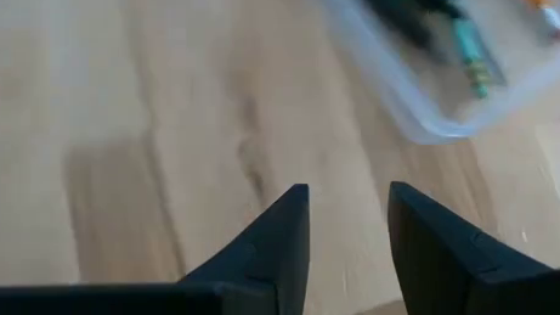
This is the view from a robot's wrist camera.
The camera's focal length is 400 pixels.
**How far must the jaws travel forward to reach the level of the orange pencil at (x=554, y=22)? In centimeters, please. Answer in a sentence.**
To be level with the orange pencil at (x=554, y=22), the gripper must still advance 11.6cm.

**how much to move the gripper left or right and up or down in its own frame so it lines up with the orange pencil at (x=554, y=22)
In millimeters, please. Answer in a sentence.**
The alignment correction needed for the orange pencil at (x=554, y=22) in the gripper's frame is 117mm right and 38mm up.

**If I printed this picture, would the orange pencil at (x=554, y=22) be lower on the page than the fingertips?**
No.

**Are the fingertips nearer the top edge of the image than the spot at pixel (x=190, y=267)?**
Yes.

